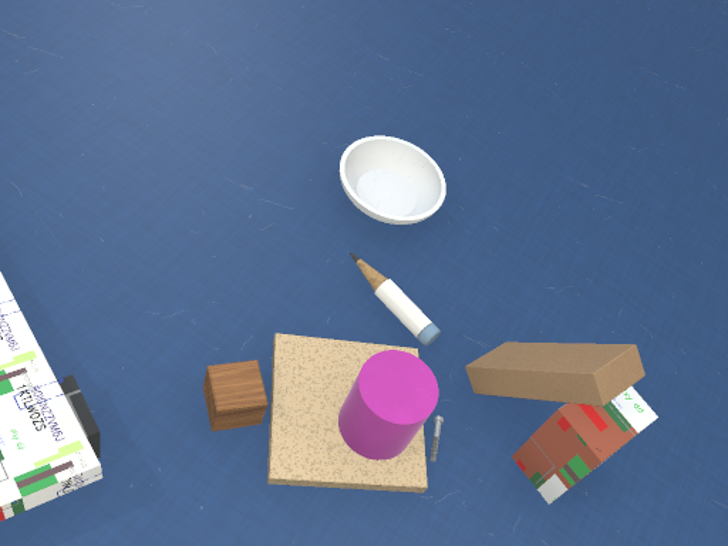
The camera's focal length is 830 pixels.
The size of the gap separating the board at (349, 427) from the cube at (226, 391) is 0.2 inches.
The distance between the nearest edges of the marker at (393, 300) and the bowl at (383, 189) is 1.3 inches.
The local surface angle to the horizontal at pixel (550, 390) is 90 degrees.
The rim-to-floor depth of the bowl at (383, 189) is 0.8 inches.
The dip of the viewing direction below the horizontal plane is 52 degrees.
